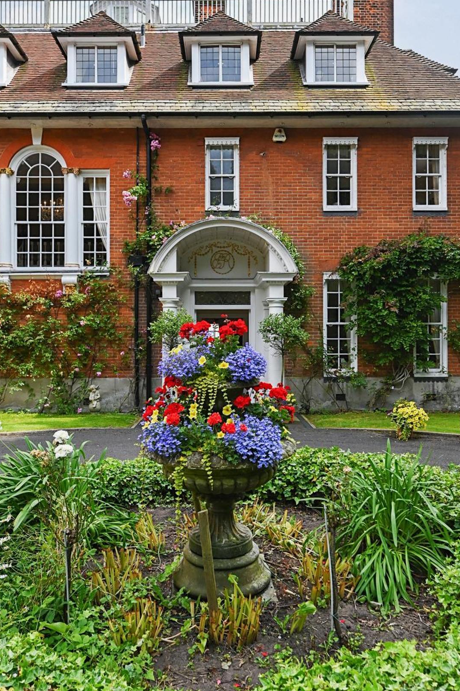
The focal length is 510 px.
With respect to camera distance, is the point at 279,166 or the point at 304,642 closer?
the point at 304,642

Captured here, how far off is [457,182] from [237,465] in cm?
1230

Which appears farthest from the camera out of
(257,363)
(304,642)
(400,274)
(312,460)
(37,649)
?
(400,274)

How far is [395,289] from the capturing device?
12.7 meters

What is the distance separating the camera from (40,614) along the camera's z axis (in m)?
3.50

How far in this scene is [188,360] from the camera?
13.1ft

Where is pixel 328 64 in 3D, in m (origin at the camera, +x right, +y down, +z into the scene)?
(2.72, -7.75, 13.93)

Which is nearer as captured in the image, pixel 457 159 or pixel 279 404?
pixel 279 404

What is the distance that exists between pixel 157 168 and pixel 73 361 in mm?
5447

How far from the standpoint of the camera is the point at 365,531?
13.9 feet

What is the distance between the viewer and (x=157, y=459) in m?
3.94

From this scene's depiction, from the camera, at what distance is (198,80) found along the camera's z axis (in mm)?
13842

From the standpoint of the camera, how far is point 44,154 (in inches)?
525

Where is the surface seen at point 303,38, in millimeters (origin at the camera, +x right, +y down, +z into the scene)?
(2024, -8448, 13885)

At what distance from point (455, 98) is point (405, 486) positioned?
12198 mm

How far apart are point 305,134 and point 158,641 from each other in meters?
12.5

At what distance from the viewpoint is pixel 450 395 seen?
1319cm

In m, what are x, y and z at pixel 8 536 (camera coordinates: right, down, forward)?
(-1.76, 1.51, 4.10)

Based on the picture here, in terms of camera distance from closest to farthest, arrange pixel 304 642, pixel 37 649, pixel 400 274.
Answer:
pixel 37 649
pixel 304 642
pixel 400 274

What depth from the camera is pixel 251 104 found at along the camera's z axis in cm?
1295

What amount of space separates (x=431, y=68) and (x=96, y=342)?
1227 centimetres

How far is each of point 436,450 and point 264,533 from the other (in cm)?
504
